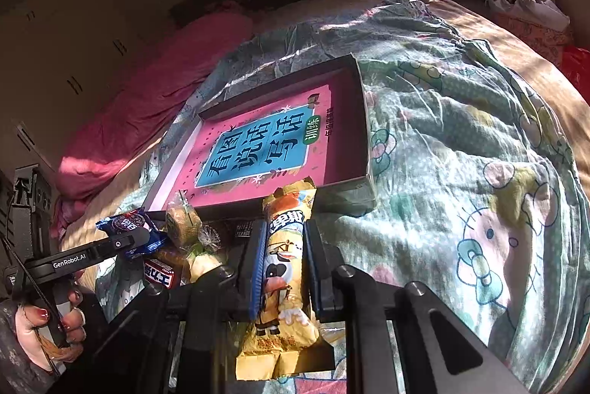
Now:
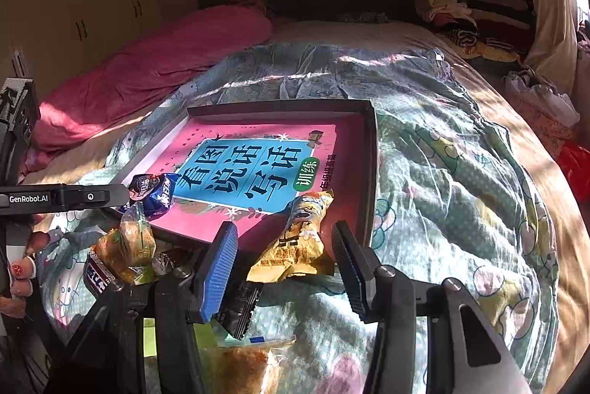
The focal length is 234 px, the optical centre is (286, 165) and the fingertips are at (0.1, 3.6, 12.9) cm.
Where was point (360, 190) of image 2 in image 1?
[359, 127]
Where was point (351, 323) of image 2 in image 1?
[374, 234]
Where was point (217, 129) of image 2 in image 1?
[230, 122]
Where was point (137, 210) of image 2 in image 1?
[180, 197]
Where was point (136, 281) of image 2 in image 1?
[189, 259]
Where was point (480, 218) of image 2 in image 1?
[475, 122]
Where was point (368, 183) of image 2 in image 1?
[364, 120]
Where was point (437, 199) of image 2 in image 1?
[429, 115]
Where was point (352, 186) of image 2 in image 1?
[351, 127]
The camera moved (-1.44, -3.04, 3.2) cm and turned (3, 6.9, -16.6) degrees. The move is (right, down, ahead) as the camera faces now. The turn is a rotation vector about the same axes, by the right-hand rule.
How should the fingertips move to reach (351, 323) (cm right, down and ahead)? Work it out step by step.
Match in image 1: (374, 234)
Lens distortion: too large to triangulate
Depth ≈ 11.7 cm
Right of the camera ≈ 4.1 cm
Down from the camera ≈ 9.8 cm
Offset = (right, down, depth) − fingertips = (4.1, 9.8, 11.7) − (0.1, 3.6, 12.9) = (4.0, 6.2, -1.2) cm
Between the fingers? no
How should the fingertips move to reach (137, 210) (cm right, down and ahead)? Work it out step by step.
Match in image 1: (180, 197)
Lens distortion: too large to triangulate
Depth ≈ 17.0 cm
Right of the camera ≈ -12.9 cm
Down from the camera ≈ 3.9 cm
Offset = (right, down, depth) − fingertips = (-12.9, 3.9, 17.0) − (0.1, 3.6, 12.9) = (-13.0, 0.3, 4.1) cm
Between the fingers? no
